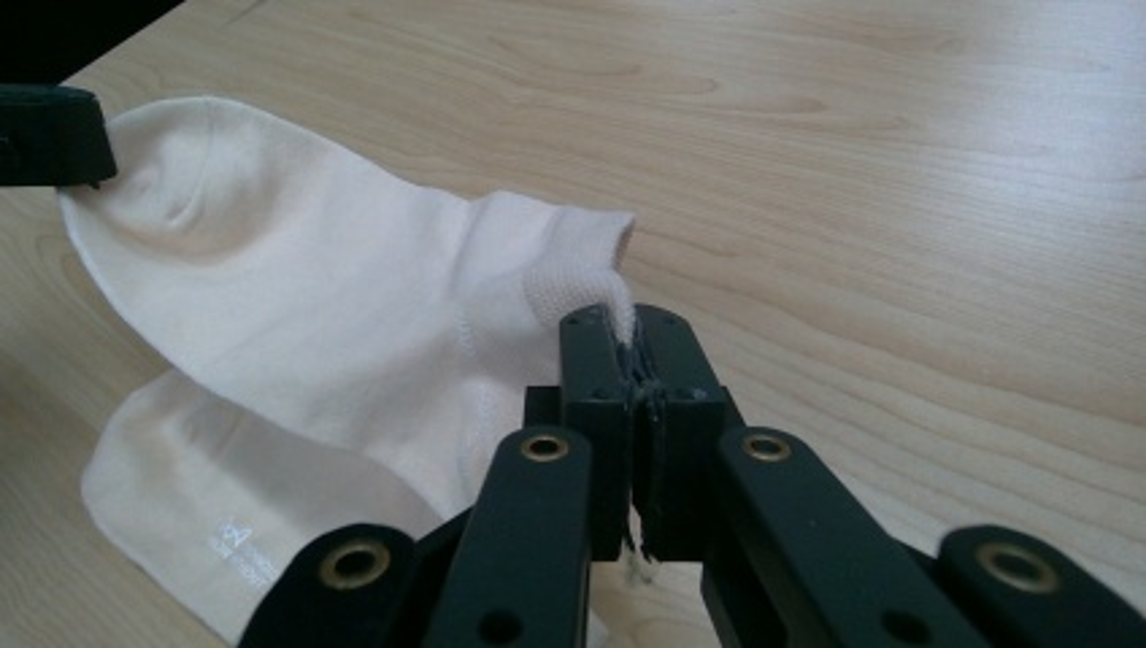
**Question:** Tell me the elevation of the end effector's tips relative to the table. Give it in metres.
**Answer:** The drop is 0.078 meters.

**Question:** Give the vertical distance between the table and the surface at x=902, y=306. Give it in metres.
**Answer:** It's 0.000 meters up.

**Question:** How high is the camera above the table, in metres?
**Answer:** It's 0.175 meters up.

